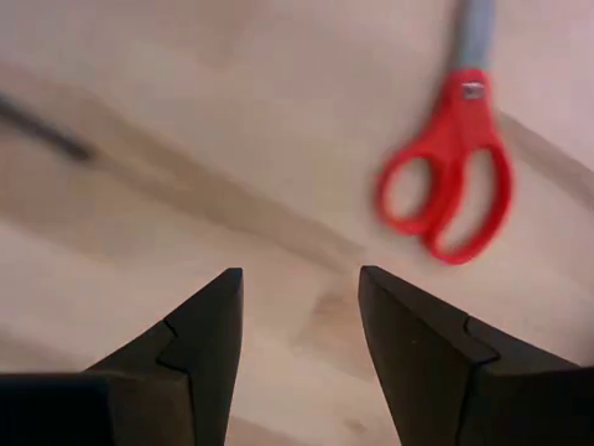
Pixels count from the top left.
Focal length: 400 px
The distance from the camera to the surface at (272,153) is 0.154 m.
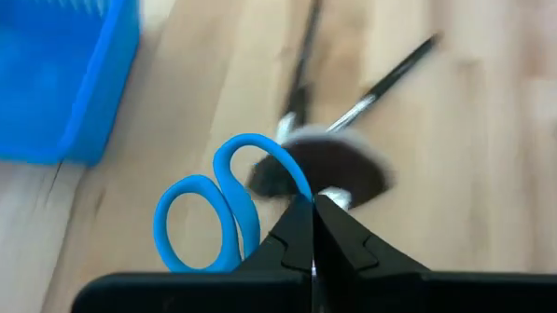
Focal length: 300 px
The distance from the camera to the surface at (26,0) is 0.174 m.
